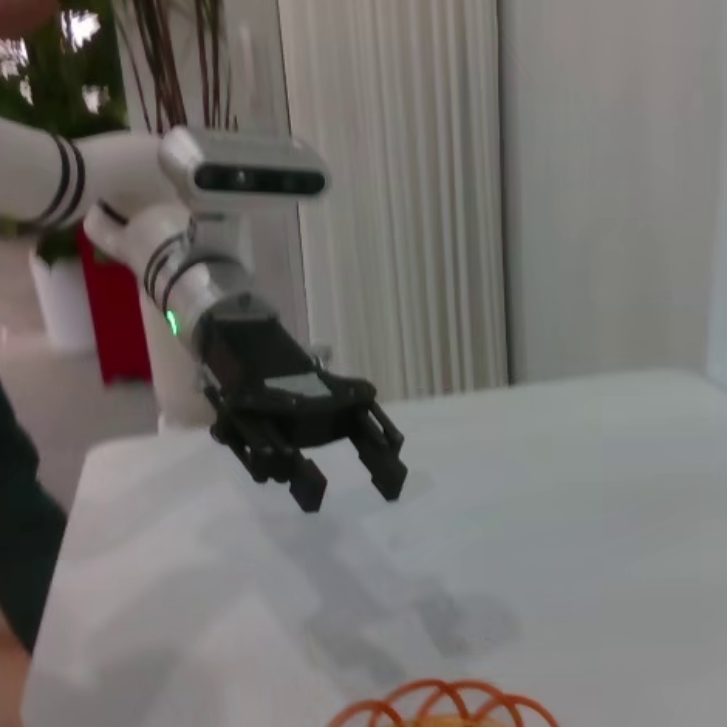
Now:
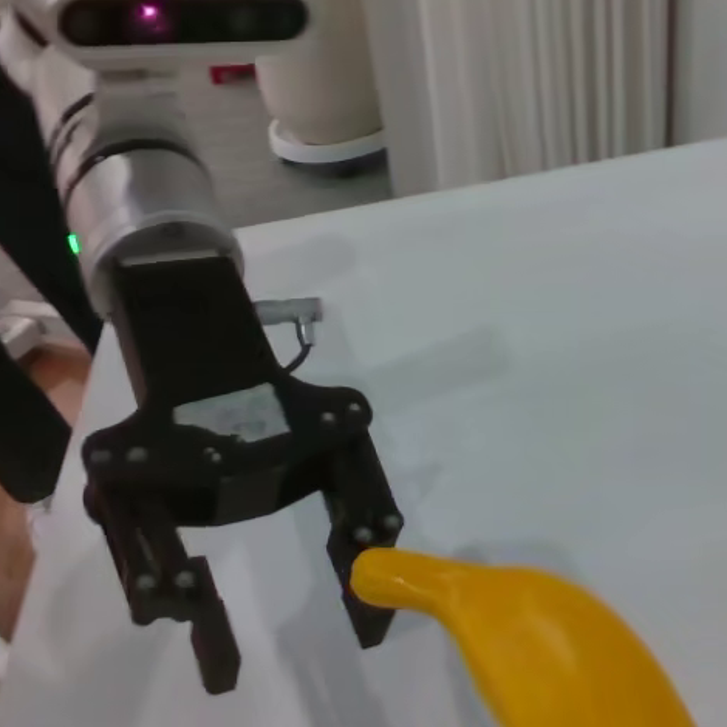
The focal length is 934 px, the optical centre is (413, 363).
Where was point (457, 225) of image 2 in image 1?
hidden
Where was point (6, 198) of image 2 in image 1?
out of view
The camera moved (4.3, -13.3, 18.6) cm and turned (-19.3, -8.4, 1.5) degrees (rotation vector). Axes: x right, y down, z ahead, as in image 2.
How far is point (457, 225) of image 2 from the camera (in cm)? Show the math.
Match in image 1: hidden, so can't triangulate
Estimated depth ~ 64.8 cm
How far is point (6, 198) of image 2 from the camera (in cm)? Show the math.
Match in image 1: out of view, so can't triangulate
Estimated depth ~ 115.0 cm
